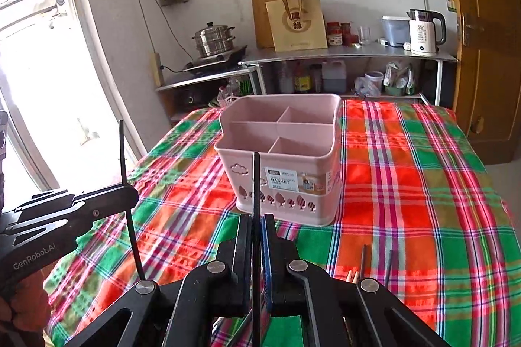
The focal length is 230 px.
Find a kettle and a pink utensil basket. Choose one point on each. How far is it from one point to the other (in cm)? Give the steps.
Kettle: at (423, 42), depth ≈ 75.8 cm
Pink utensil basket: at (295, 131), depth ≈ 26.8 cm
Gap across the image ≈ 94.5 cm
Depth gap = 75.8 − 26.8 = 49.0 cm
Straight-line distance = √(gap across the image² + depth gap²) = √(94.5² + 49.0²) = 106.4 cm
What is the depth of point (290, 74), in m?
1.42
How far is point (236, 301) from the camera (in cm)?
6.3
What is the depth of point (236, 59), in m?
1.33
